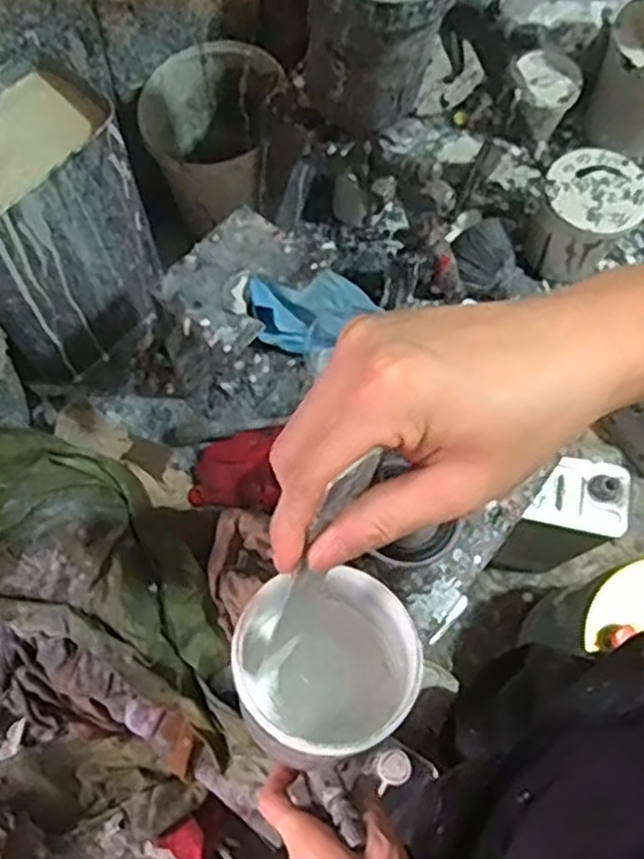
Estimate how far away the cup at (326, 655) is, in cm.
41.8
